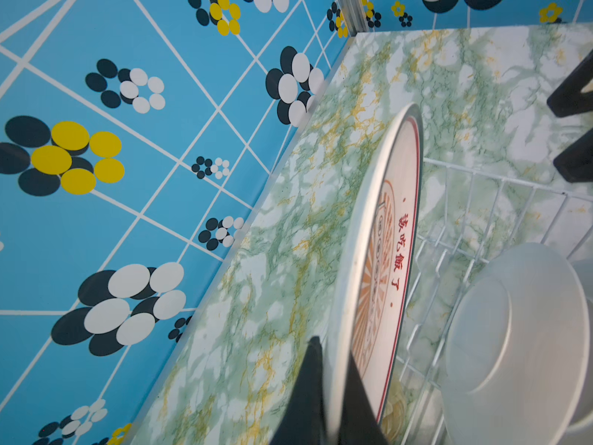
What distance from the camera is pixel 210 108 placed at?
17.54 inches

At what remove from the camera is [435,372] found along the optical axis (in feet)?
0.96

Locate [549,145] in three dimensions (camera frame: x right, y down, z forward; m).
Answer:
(0.343, -0.097, 0.292)

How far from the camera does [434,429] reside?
278 millimetres

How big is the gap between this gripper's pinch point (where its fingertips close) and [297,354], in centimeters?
32.6

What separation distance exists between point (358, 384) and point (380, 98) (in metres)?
0.50

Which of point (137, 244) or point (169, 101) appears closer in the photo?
point (169, 101)

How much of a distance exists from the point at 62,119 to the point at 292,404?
0.42 metres

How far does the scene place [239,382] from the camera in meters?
0.43

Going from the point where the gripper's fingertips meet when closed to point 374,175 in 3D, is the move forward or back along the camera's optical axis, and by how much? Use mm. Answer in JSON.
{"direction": "back", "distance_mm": 20}

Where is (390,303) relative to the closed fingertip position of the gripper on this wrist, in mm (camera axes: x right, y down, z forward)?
(55, 8, 75)

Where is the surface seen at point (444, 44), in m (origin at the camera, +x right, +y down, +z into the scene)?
(0.284, -0.320, 0.429)

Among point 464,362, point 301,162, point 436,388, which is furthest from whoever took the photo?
point 301,162

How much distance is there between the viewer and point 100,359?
0.47 m

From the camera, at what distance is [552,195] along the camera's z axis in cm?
27.7

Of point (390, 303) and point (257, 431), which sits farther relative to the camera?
point (257, 431)

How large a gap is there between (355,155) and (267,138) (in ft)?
0.67

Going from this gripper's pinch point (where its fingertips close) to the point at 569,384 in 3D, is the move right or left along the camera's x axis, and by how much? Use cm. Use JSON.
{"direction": "right", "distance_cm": 14.2}

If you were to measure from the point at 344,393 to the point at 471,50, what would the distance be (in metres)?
0.55

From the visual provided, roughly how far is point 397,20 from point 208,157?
1.708 ft

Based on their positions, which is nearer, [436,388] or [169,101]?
[436,388]

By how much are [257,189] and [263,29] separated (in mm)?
292

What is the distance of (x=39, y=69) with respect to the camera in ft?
1.00

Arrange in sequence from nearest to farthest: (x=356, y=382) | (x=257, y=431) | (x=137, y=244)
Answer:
1. (x=356, y=382)
2. (x=257, y=431)
3. (x=137, y=244)

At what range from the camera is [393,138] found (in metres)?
0.09

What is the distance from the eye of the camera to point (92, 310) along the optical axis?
0.43m

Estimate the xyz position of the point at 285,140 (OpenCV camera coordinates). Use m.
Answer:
(-0.020, -0.181, 0.582)
